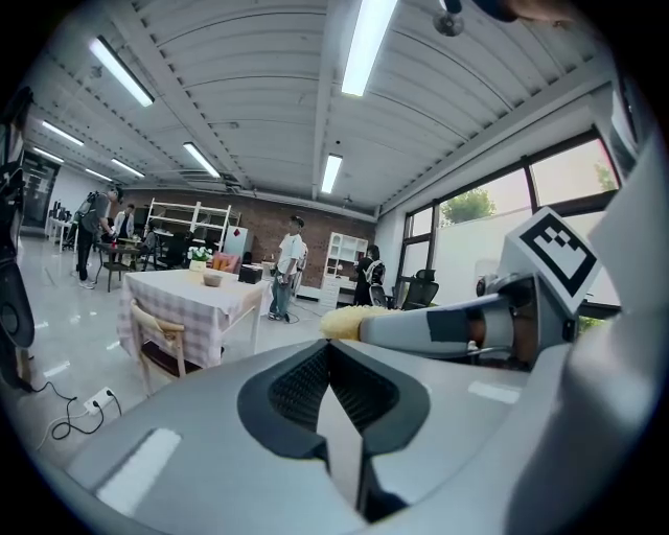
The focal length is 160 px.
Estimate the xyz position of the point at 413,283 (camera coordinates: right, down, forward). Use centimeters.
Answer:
(121.8, 26.6, 217.5)

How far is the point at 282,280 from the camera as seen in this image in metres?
2.282

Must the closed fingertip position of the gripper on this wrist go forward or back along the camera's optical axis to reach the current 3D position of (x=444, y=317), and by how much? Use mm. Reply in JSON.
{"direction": "back", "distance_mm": 34}

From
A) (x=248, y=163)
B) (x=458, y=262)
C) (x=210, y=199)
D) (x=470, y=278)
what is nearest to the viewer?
(x=470, y=278)

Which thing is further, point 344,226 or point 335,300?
point 344,226

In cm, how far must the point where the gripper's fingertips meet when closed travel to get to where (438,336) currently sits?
6.5

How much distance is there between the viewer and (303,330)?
2.258 metres

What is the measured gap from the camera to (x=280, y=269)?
2.280 metres

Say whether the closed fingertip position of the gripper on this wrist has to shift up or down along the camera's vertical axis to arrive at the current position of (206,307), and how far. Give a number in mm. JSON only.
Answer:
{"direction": "down", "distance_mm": 100}

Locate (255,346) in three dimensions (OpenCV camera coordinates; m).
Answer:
(-0.647, 0.694, 1.195)

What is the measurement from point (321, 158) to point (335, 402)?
128.67 inches

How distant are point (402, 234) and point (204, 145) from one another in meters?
4.547

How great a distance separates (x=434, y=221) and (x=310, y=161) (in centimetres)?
251.4

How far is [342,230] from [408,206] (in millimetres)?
1815

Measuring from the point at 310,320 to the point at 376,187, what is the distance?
304.0cm

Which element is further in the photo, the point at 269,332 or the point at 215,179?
the point at 215,179

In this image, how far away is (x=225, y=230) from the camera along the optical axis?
3306 millimetres

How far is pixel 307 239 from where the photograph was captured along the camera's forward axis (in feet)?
13.656

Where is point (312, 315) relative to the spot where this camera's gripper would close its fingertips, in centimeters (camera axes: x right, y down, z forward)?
(-38.9, 93.4, 295.4)

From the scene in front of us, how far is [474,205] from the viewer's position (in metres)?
1.781

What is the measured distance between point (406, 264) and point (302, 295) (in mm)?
2671

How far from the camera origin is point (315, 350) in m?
0.093

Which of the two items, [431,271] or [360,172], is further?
[360,172]

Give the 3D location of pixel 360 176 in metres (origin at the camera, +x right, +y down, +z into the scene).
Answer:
(0.573, -1.777, 2.850)

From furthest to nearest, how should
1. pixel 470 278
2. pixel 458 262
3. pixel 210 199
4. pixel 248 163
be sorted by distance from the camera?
pixel 210 199 → pixel 248 163 → pixel 458 262 → pixel 470 278

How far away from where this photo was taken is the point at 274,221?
4.023 m

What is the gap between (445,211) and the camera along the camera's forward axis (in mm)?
2351
